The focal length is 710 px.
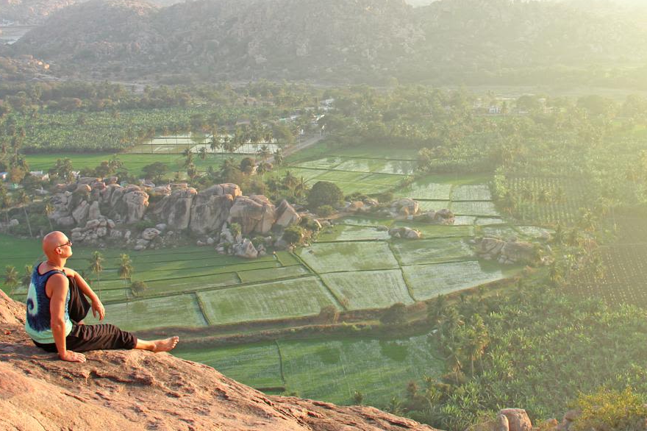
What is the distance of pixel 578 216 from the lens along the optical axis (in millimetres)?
50274

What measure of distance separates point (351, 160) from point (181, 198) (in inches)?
864

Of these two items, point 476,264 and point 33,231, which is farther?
point 33,231

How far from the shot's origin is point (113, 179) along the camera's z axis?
61.5 meters

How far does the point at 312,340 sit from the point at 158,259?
1594cm

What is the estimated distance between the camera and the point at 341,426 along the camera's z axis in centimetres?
1173

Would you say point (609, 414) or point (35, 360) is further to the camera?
point (609, 414)

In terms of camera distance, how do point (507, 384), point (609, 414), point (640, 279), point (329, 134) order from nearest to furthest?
point (609, 414)
point (507, 384)
point (640, 279)
point (329, 134)

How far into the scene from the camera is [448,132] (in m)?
74.5

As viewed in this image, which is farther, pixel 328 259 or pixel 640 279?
pixel 328 259

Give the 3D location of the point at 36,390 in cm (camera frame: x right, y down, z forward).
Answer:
(-324, 199, 850)

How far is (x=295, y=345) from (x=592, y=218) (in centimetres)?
2360

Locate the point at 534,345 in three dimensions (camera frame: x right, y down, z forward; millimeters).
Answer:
(9988, 6123, 32841)

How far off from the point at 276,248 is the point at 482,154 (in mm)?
26487

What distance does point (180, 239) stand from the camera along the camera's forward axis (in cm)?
5238

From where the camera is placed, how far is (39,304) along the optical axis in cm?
955

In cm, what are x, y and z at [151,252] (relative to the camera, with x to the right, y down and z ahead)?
(-1189, 254, 5079)

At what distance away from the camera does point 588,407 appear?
1749 centimetres

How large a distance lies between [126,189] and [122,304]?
15.7 m

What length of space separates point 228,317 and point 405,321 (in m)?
10.0

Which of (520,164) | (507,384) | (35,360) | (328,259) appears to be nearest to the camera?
(35,360)

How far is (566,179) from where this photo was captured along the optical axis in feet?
194

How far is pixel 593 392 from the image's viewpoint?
28199 mm
